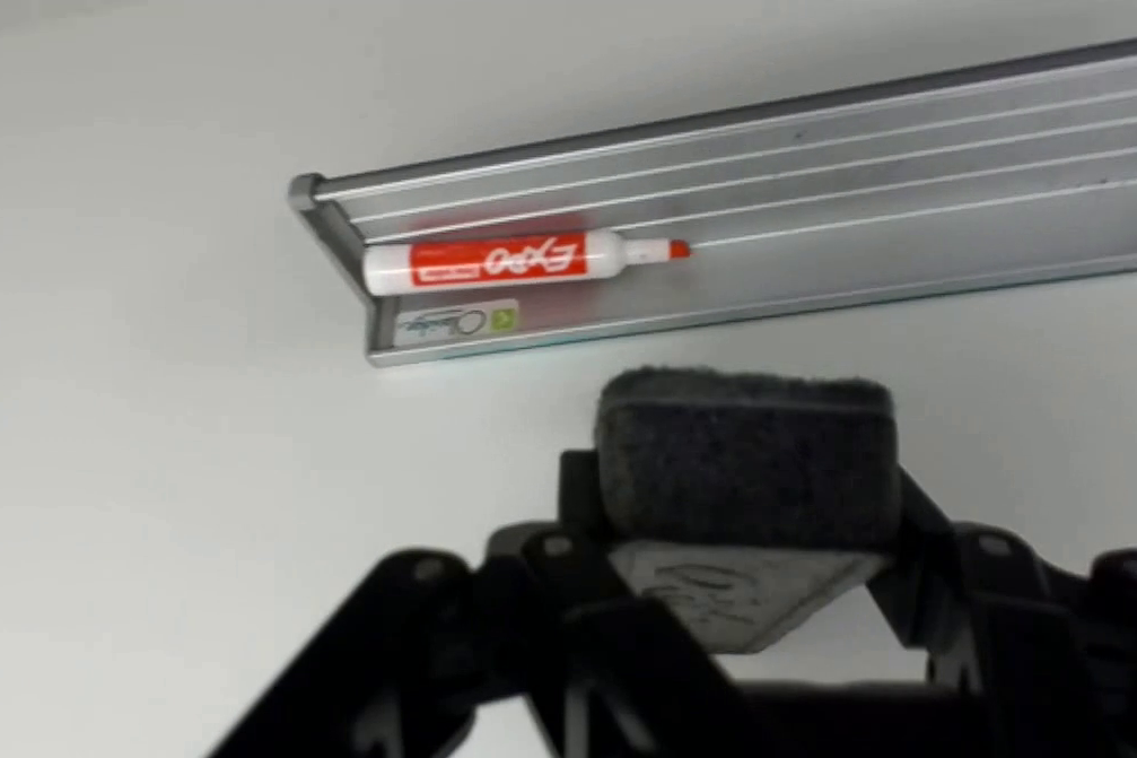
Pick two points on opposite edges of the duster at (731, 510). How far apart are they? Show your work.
Physical span ~ 4.6 cm
Edges: (603, 510), (900, 510)
Span in the image = 900 - 603 = 297 px
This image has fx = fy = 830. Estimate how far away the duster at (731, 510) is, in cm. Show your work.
Distance from the camera = focal length * physical span / span in the image = 830 * 4.6 / 297 = 12.9 cm
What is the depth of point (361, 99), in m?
0.42
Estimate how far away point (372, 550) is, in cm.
29.3
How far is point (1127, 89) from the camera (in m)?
0.25
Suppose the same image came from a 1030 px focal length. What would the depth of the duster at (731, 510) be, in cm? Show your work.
Distance from the camera = focal length * physical span / span in the image = 1030 * 4.6 / 297 = 16.0 cm
